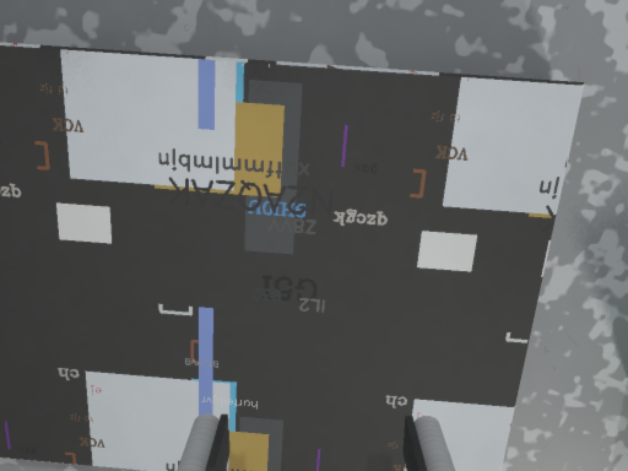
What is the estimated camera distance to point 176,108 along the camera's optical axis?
14.1 cm

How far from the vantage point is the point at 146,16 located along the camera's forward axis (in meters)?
0.154

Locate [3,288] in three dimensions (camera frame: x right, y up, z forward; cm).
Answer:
(-9.5, -1.6, 16.0)

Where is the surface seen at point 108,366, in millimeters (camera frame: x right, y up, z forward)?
(-65, -41, 167)

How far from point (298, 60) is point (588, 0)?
8.3cm

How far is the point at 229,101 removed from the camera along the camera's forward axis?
140 mm

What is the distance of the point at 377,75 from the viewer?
0.136 m

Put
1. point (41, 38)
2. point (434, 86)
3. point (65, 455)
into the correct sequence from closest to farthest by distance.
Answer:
1. point (434, 86)
2. point (41, 38)
3. point (65, 455)

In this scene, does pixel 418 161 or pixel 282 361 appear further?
pixel 282 361

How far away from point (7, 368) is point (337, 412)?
107mm

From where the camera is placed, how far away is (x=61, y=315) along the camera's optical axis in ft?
0.532

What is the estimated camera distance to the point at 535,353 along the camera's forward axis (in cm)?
18.1

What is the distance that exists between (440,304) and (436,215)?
0.028m

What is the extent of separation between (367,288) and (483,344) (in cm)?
3.9

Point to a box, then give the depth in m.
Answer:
(268, 255), 0.153 m

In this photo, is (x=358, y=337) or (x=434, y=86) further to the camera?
(x=358, y=337)

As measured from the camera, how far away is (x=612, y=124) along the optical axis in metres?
0.157

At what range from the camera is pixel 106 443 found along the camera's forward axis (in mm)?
176
